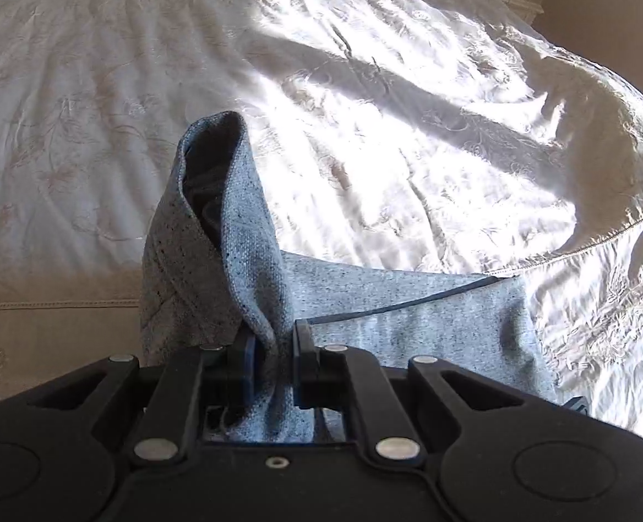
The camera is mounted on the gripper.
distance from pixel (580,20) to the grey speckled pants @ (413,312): 230.1 centimeters
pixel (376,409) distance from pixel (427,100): 65.9 centimeters
